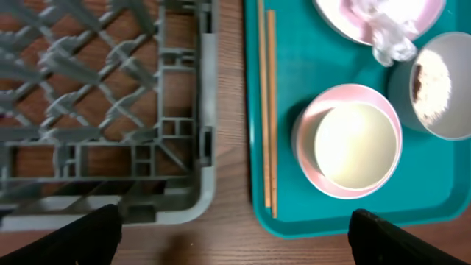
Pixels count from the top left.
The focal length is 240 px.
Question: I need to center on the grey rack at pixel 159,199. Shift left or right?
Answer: left

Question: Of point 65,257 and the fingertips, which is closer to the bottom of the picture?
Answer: point 65,257

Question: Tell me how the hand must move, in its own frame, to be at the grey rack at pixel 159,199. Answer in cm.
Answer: 6.2 left, 6.1 down, 8.0 forward

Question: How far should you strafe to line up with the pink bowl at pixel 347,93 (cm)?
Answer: 11.3 right

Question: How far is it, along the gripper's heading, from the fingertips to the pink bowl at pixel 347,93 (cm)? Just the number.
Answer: 16.3

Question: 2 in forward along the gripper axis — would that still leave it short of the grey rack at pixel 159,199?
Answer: yes

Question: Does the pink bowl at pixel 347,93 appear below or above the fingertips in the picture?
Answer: above

